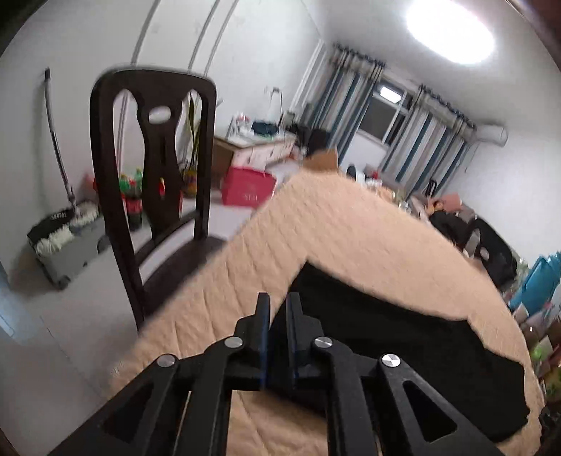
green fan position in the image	not in this picture
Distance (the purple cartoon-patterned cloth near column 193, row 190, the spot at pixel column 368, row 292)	not in view
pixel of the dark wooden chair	column 154, row 166
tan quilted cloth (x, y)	column 352, row 231
